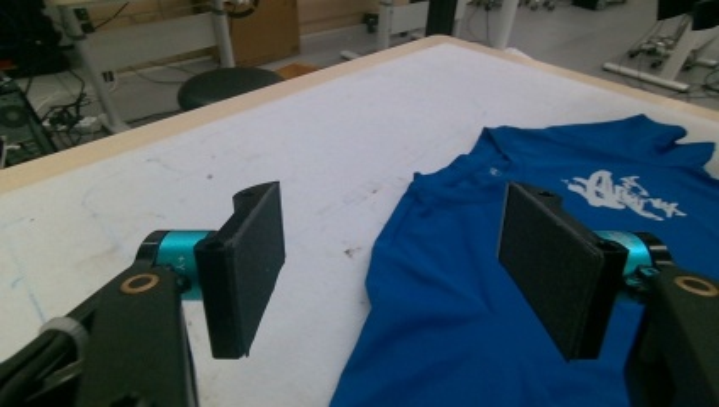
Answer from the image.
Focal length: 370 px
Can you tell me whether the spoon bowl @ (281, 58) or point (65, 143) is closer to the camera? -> This photo doesn't show any spoon bowl.
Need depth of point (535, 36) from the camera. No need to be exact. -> Roughly 304 cm.
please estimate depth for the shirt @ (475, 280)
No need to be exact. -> Roughly 25 cm.
